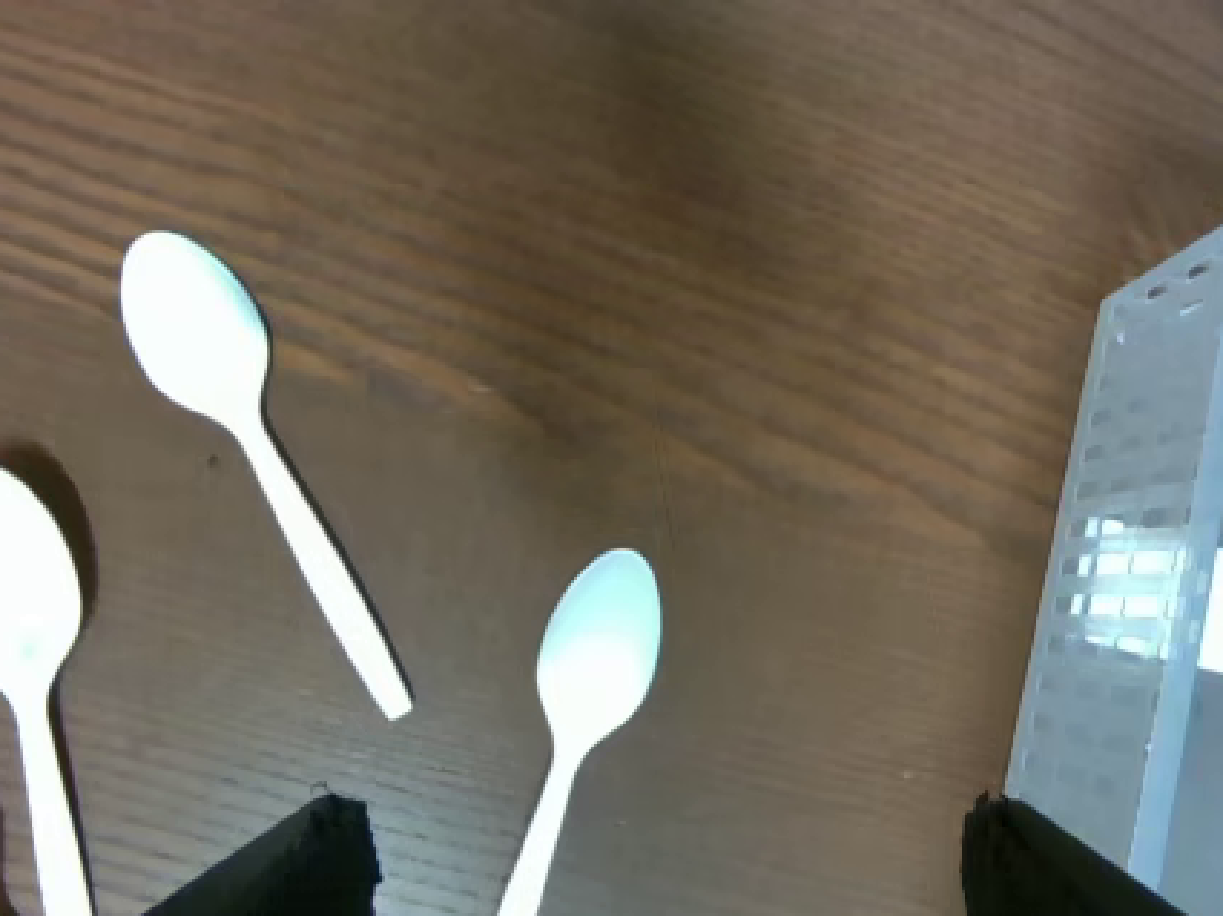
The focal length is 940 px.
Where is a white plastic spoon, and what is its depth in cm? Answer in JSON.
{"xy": [188, 311], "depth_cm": 28.7}
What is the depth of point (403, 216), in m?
0.304
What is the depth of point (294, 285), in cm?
29.7
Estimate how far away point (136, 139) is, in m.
0.291
